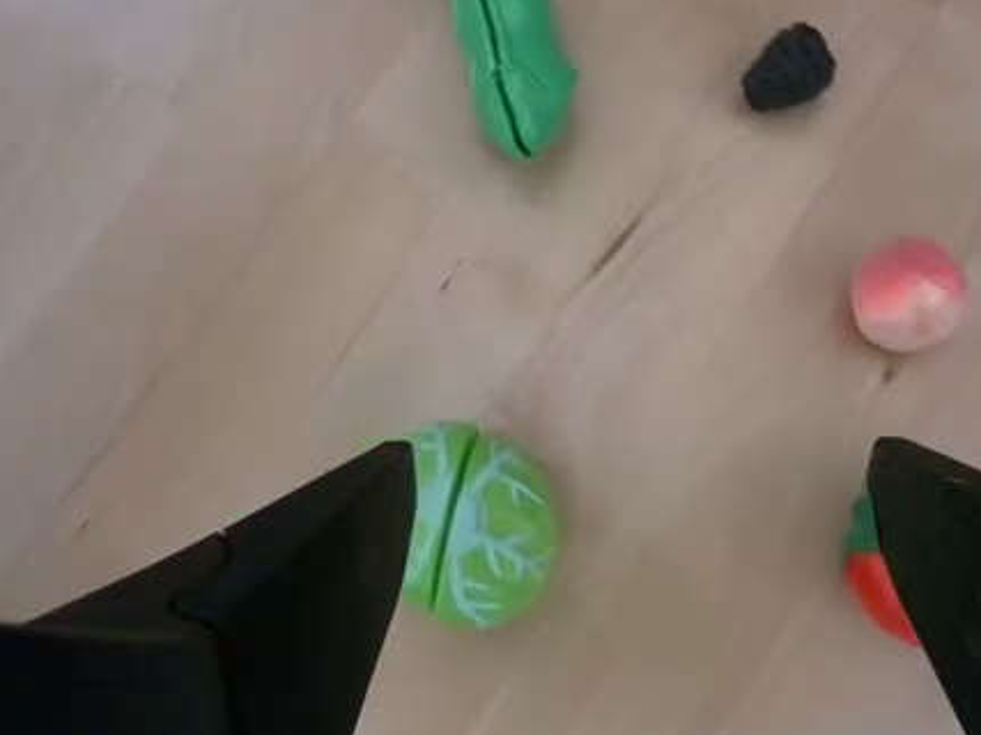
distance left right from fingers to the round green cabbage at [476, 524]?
Left 0.029 metres.
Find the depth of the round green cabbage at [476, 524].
0.174 metres.
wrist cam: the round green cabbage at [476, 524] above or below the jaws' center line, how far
Down 0.044 metres.
